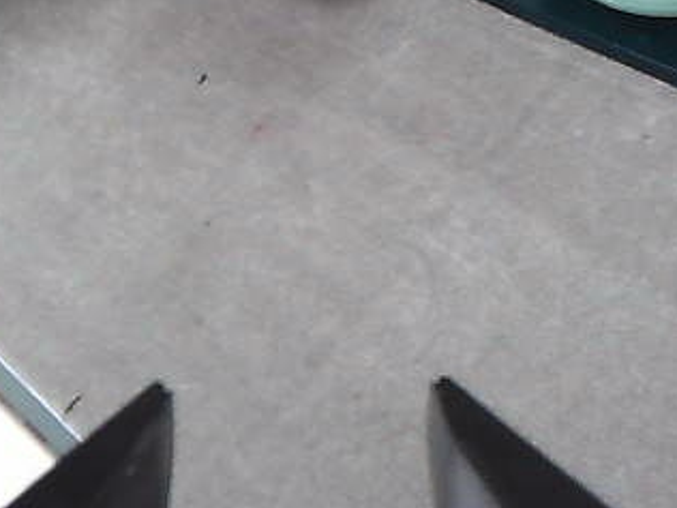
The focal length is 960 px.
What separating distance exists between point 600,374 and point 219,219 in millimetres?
166

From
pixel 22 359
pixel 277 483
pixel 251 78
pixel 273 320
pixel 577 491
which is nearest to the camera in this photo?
pixel 577 491

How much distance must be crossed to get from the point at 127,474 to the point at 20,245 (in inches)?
14.08

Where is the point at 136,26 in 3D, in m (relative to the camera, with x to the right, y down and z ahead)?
(-0.101, -0.113, 0.471)

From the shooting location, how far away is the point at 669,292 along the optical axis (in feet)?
1.140

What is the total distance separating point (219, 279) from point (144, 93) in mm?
111

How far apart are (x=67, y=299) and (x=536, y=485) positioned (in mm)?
347

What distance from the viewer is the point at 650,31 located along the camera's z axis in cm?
38.7

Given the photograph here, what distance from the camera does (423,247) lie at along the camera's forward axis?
14.93 inches

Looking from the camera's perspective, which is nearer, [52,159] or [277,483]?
[277,483]

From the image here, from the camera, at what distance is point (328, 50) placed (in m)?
0.431

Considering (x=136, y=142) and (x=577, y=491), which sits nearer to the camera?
(x=577, y=491)

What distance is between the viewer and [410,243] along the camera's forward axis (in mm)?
381

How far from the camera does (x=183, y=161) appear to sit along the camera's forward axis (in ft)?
1.405

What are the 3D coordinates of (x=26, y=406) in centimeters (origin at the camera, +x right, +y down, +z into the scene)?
(-12.9, 6.3, 40.2)

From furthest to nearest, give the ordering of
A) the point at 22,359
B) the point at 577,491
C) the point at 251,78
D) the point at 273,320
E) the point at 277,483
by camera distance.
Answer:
the point at 251,78 > the point at 22,359 > the point at 273,320 > the point at 277,483 > the point at 577,491

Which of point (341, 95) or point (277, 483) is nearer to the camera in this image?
point (277, 483)

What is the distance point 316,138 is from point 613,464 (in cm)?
17.6

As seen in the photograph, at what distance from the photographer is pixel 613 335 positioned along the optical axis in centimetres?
34.6

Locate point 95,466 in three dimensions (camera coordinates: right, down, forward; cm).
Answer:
(-2.5, 2.1, 9.9)

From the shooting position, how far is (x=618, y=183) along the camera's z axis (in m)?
0.369

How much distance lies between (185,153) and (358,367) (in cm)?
13.2

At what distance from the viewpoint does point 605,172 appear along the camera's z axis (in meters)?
0.372
